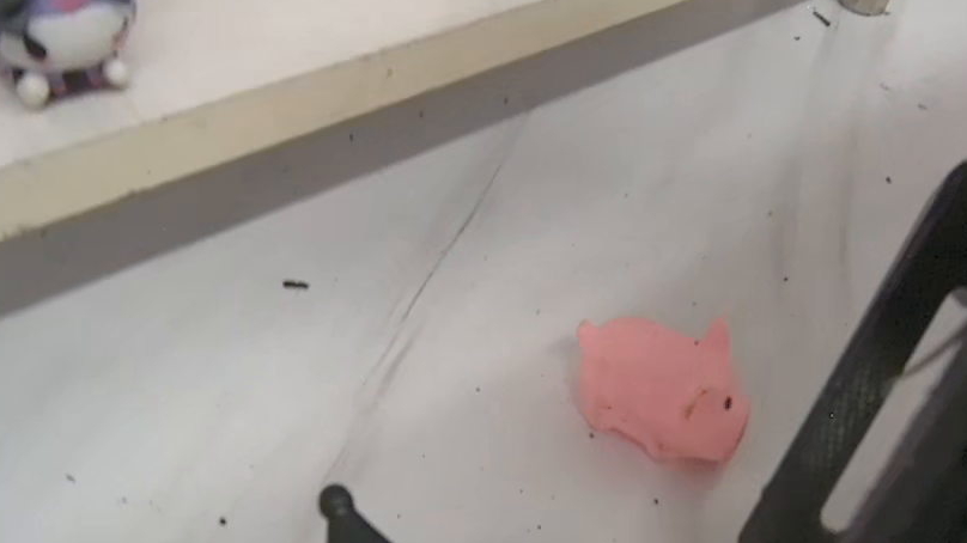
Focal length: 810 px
**Question:** Is the strip of image to the left of the pig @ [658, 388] narrower than the strip to its right?
**Answer:** No.

**Question:** To find the pig in a copy of this photo rotated 180 degrees, should you look on the left or right?
**Answer:** Left.

